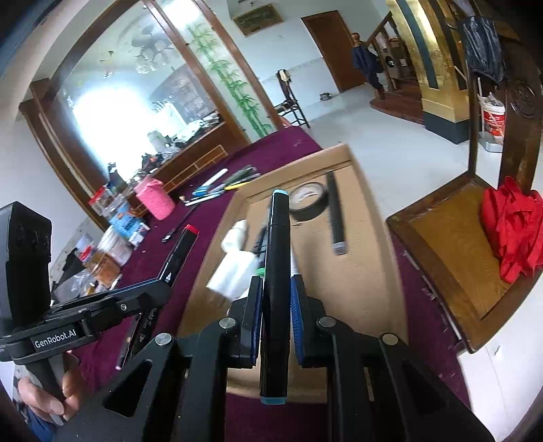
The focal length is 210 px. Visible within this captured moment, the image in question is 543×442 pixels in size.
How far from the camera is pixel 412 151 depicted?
4.625 feet

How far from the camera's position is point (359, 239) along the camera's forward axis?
19.8cm

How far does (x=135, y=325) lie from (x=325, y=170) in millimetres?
311

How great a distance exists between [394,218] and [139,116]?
1.69 metres

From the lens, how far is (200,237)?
15.66 inches

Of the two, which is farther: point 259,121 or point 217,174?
point 259,121

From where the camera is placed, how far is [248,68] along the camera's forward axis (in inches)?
38.18

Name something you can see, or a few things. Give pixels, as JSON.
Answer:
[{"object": "tray", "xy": [370, 218]}]

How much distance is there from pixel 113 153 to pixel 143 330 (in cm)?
179.2

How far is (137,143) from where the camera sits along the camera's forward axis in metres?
1.26

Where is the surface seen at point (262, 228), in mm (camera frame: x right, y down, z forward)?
(-13, -3, 292)

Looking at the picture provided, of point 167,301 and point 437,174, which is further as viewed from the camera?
point 437,174

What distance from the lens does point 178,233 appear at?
0.47 m

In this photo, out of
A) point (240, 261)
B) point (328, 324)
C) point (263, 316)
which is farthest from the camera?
point (240, 261)

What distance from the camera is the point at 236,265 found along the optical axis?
0.763ft

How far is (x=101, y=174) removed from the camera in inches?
51.51

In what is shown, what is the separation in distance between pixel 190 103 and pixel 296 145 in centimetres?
105.9

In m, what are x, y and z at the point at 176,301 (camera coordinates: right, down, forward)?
(-0.152, 0.112, 0.294)
